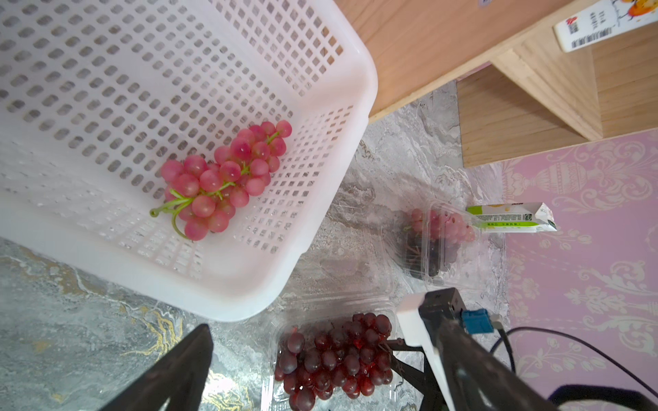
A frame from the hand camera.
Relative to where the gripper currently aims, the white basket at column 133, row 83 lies 176 millimetres to the left and 84 millimetres up.
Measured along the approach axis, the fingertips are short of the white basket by 172 millimetres.
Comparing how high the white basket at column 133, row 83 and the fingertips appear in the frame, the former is higher.
